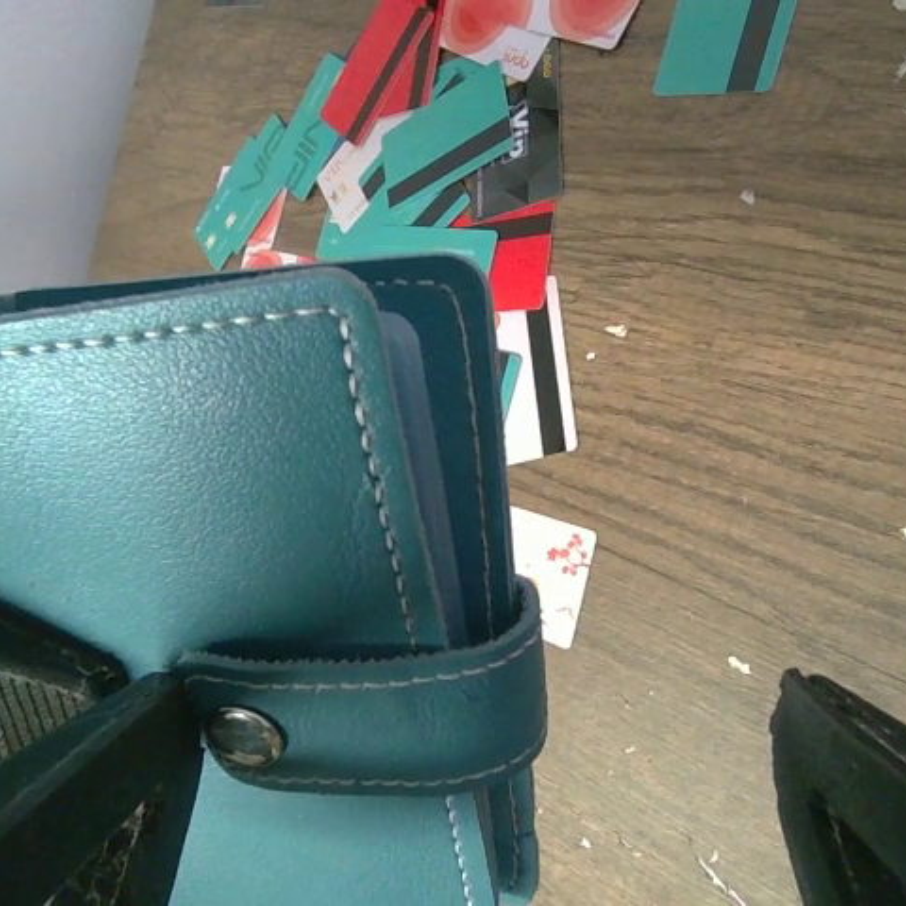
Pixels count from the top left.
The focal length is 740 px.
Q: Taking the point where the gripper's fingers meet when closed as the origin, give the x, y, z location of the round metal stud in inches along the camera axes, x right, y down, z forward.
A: (-1.2, 0.0, -0.3)
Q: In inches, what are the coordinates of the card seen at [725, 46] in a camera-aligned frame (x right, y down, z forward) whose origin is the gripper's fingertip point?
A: (4.1, -8.1, 8.4)
